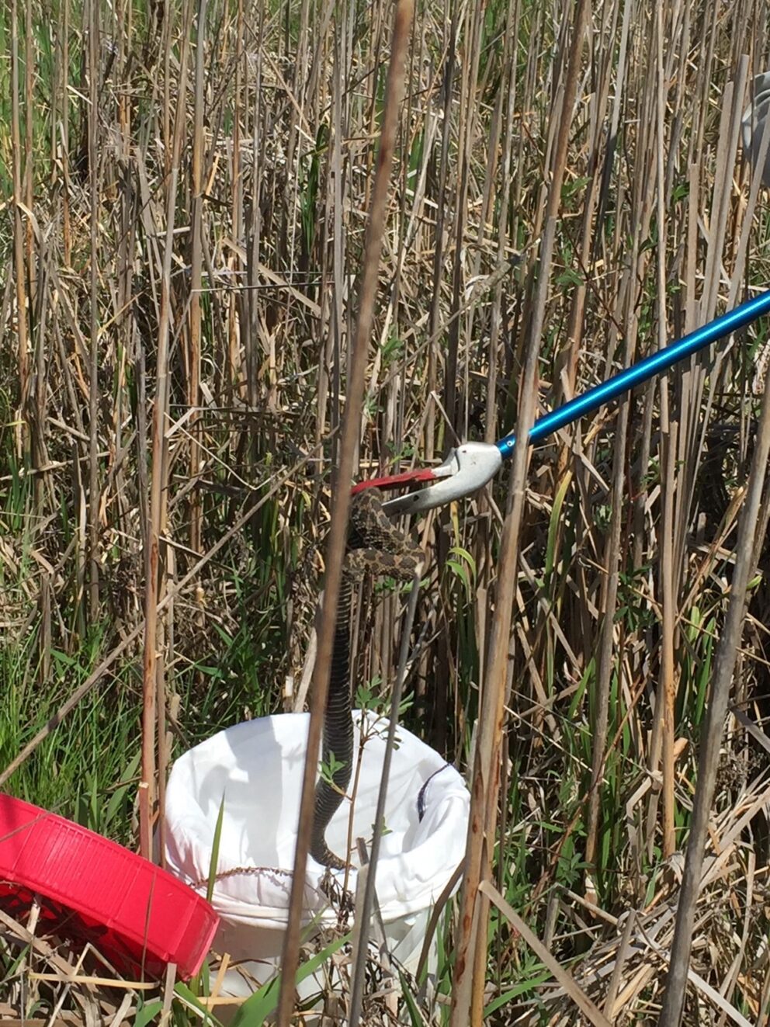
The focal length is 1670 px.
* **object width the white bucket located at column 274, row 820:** 1.0 ft
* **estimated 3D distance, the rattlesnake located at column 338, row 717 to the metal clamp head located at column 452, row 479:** 1.1 ft
